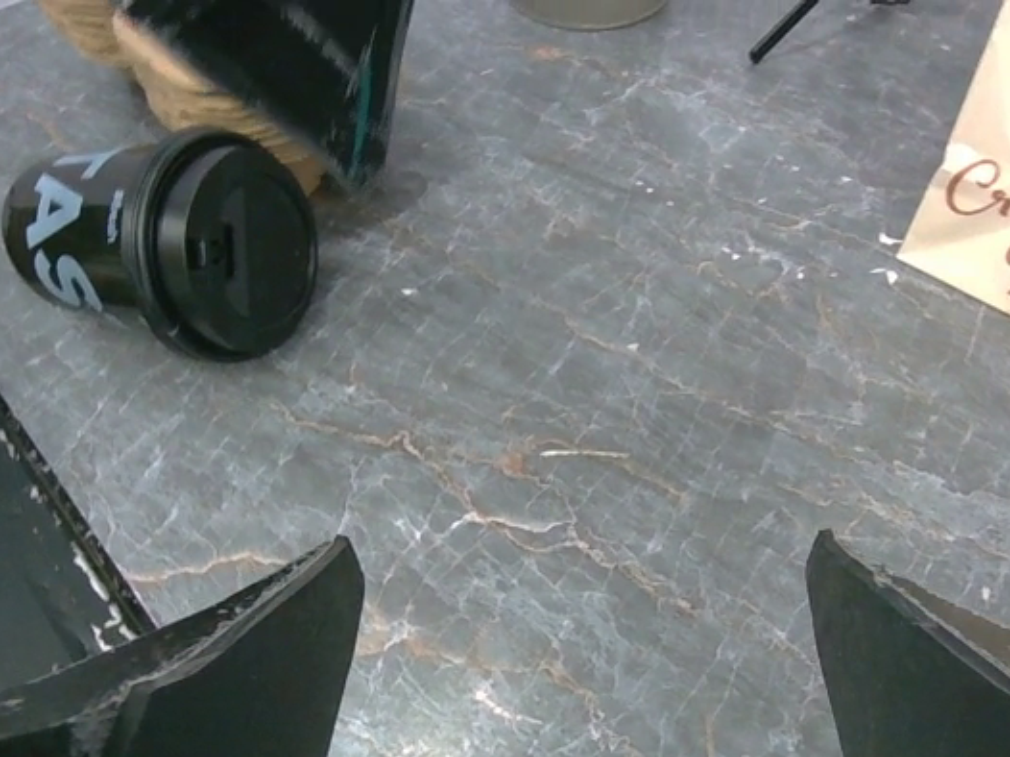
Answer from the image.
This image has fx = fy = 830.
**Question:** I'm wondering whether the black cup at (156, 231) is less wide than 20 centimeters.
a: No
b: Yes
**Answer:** b

